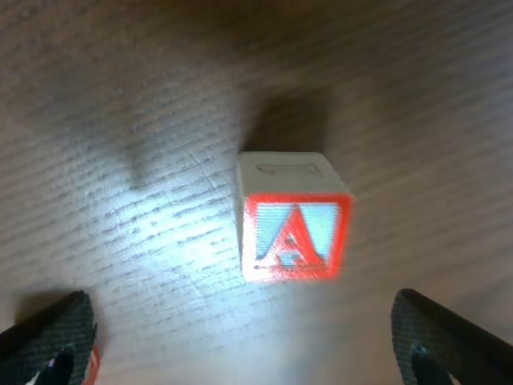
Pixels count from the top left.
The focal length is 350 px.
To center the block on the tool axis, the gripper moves 0.016 m to the right and 0.031 m up.
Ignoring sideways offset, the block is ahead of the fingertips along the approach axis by 0.011 m.
